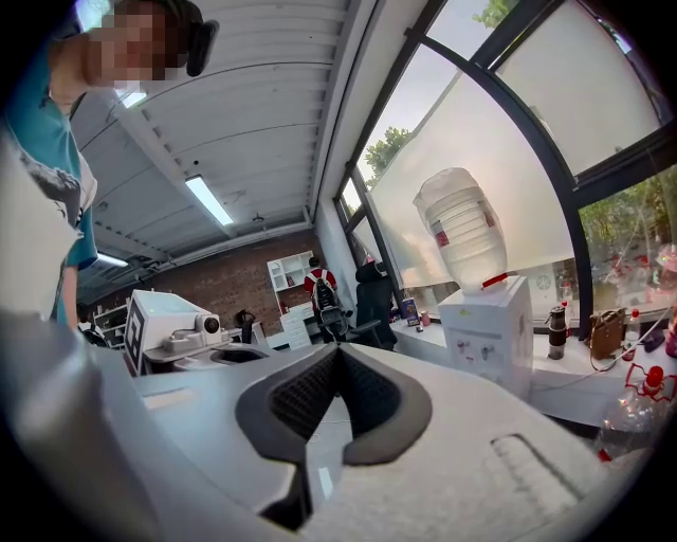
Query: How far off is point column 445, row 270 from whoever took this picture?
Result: The estimated depth of point column 445, row 270 from the camera is 119 cm.
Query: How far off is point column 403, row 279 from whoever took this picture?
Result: The estimated depth of point column 403, row 279 from the camera is 179 cm.
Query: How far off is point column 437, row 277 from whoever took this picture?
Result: The estimated depth of point column 437, row 277 from the camera is 130 cm.
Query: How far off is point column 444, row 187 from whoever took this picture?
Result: The estimated depth of point column 444, row 187 from the camera is 48 cm.
